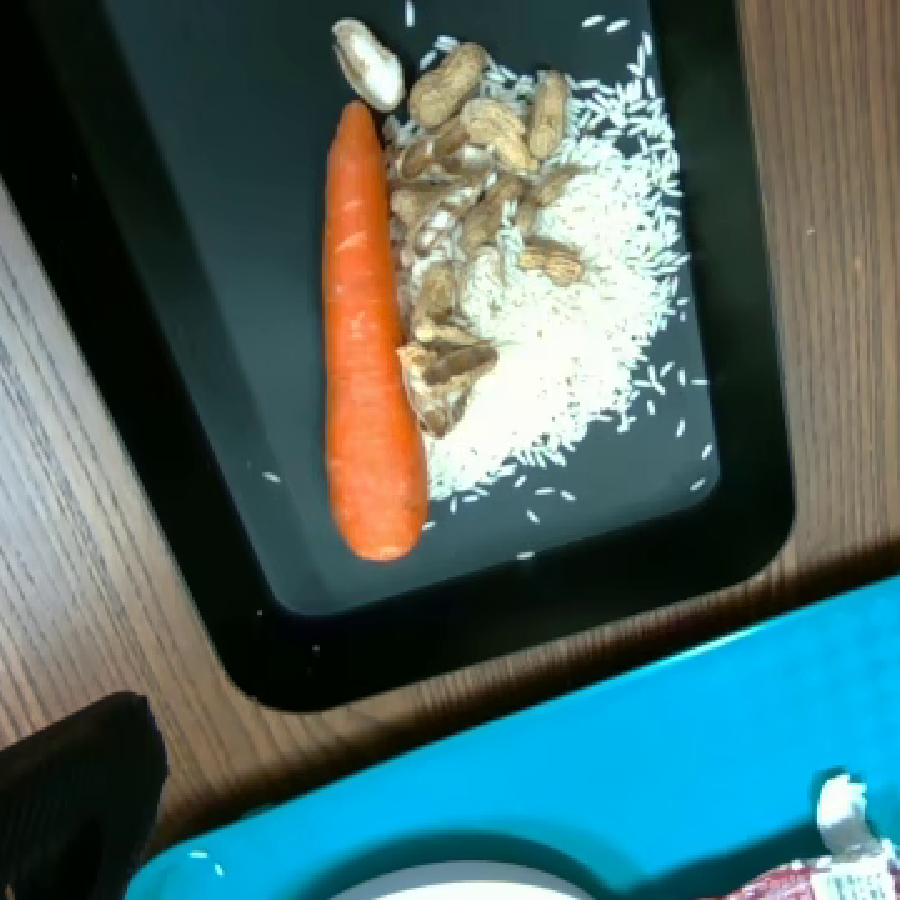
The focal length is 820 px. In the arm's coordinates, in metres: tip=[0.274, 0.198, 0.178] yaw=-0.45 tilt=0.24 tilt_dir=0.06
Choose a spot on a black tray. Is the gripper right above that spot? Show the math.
Black tray: at (173, 223)
Going straight down, the gripper lands at: (437, 394)
Error right in the image ≈ -0.073 m
Error up in the image ≈ 0.047 m
Image right, in the arm's axes = (cos(yaw), sin(yaw)) = (cos(-0.45), sin(-0.45)) = (0.900, -0.435)
Image up, in the arm's axes = (-sin(yaw), cos(yaw)) = (0.435, 0.900)
Move = error right * image right + error up * image up = -0.073 * (0.900, -0.435) + 0.047 * (0.435, 0.900) = (-0.045, 0.074) m
Goal = tip + move = (0.274, 0.198) + (-0.045, 0.074) = (0.229, 0.272) m
Distance to move = sqrt((-0.045)^2 + 0.074^2) = 0.087 m
Lined up (within 0.02 m)? 0.087 >= 0.02, so no
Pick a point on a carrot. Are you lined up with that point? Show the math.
Carrot: at (373, 433)
Going straight down, the gripper lands at: (437, 394)
Error right in the image ≈ -0.019 m
Error up in the image ≈ -0.011 m
Image right, in the arm's axes = (cos(yaw), sin(yaw)) = (cos(-0.45), sin(-0.45)) = (0.900, -0.435)
Image up, in the arm's axes = (-sin(yaw), cos(yaw)) = (0.435, 0.900)
Move = error right * image right + error up * image up = -0.019 * (0.900, -0.435) + (-0.011) * (0.435, 0.900) = (-0.022, -0.002) m
Goal = tip + move = (0.274, 0.198) + (-0.022, -0.002) = (0.252, 0.196) m
Distance to move = sqrt((-0.022)^2 + (-0.002)^2) = 0.022 m
Lined up (within 0.02 m)? 0.022 >= 0.02, so no
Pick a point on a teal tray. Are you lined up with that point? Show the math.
Teal tray: at (633, 788)
Going straight down, the gripper lands at: (437, 394)
Error right in the image ≈ 0.078 m
Error up in the image ≈ -0.185 m
Image right, in the arm's axes = (cos(yaw), sin(yaw)) = (cos(-0.45), sin(-0.45)) = (0.900, -0.435)
Image up, in the arm's axes = (-sin(yaw), cos(yaw)) = (0.435, 0.900)
Move = error right * image right + error up * image up = 0.078 * (0.900, -0.435) + (-0.185) * (0.435, 0.900) = (-0.010, -0.200) m
Goal = tip + move = (0.274, 0.198) + (-0.010, -0.200) = (0.264, -0.002) m
Distance to move = sqrt((-0.010)^2 + (-0.200)^2) = 0.200 m
Lined up (within 0.02 m)? 0.200 >= 0.02, so no
